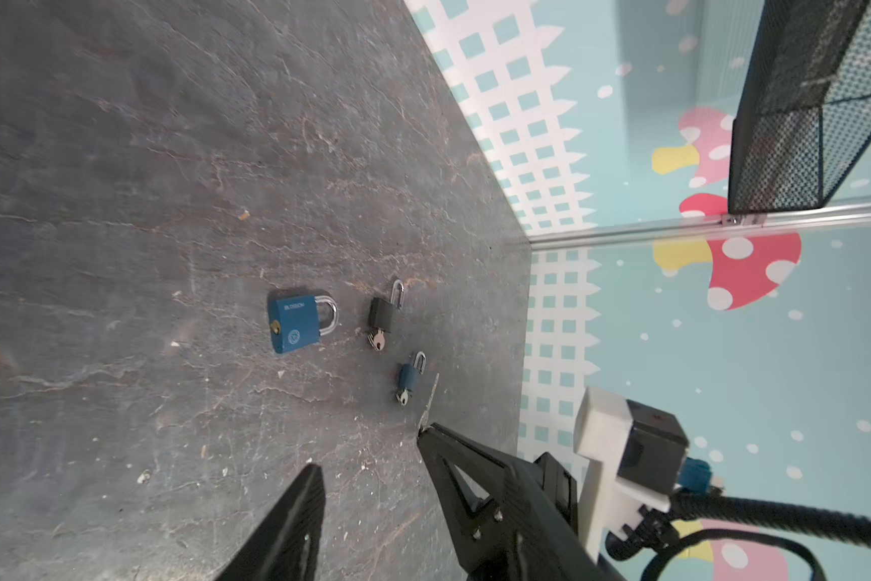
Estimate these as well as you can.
How far to the side of the end effector does the padlock at (x=295, y=318) lie?
My estimate is 0.08 meters left.
